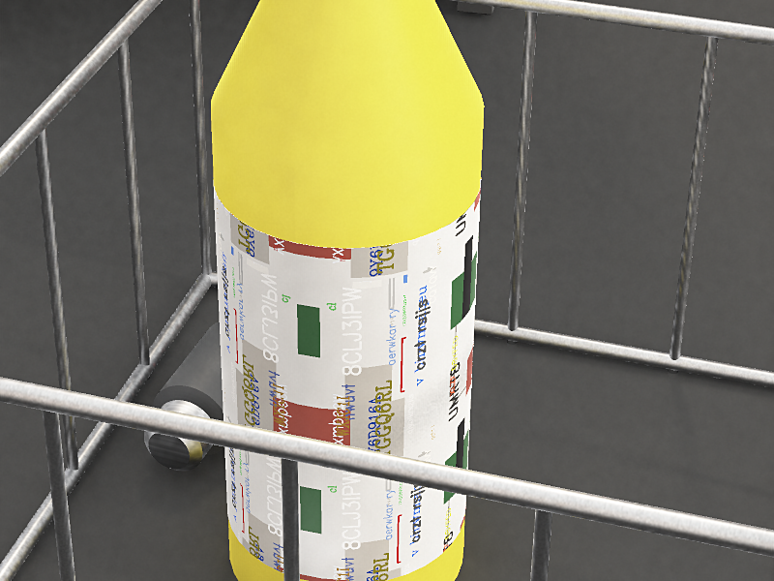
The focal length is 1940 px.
is the camera less than 30cm away from the spot at pixel (231,355)
no
How far away from the viewer does the spot at pixel (460,459) sit? Tell me briefly.
It's about 48.0cm away.
Checking: how far is the spot at pixel (263,81) from the spot at pixel (224,374)? Tell me briefly.
I get 8.4cm.
Depth estimate for the spot at pixel (481,463), please. Tell me briefly.
The spot at pixel (481,463) sits about 54.3cm away.
What's the depth to the spot at pixel (263,81)? Tell me briefly.
41.8cm from the camera.
Camera distance of the spot at pixel (261,319)? Tell me briefly.
The camera is 44.3cm from the spot at pixel (261,319).
